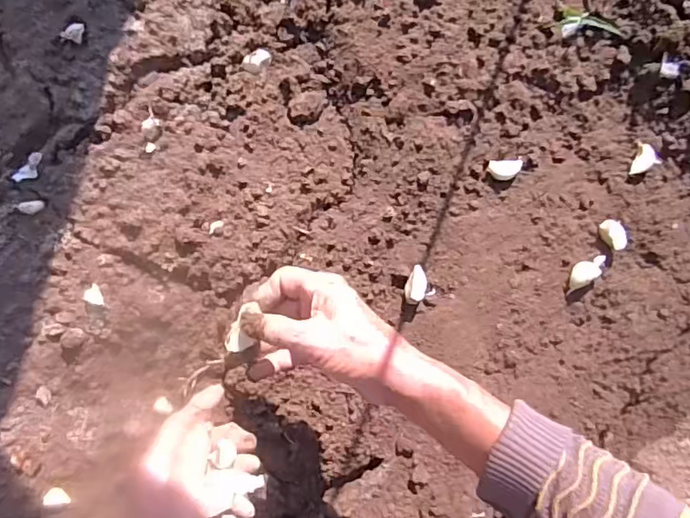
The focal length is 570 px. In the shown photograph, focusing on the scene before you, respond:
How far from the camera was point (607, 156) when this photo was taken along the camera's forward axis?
0.592 metres

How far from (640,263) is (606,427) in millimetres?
173

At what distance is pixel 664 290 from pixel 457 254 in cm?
21.9

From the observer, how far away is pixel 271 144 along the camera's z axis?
55.2 cm

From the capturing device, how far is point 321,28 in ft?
1.858

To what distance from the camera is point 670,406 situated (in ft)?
1.787

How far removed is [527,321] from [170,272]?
0.353 meters

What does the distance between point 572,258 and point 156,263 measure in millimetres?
408

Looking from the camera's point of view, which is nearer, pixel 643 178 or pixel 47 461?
pixel 47 461

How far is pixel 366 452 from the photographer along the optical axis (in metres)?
0.543

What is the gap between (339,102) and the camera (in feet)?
1.892

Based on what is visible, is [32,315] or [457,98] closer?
[32,315]

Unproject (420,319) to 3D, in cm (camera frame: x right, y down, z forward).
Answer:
(7.3, 5.9, 55.6)

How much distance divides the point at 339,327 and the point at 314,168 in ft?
0.720

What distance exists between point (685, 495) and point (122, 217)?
57.5 cm

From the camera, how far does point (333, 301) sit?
1.278 feet

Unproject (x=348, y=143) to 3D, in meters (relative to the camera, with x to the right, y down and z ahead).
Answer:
(0.004, -0.115, 0.568)

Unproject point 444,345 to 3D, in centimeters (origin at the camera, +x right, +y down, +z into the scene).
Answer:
(9.6, 8.4, 55.2)

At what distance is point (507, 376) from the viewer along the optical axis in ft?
1.846

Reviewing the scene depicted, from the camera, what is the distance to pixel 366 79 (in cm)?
56.6
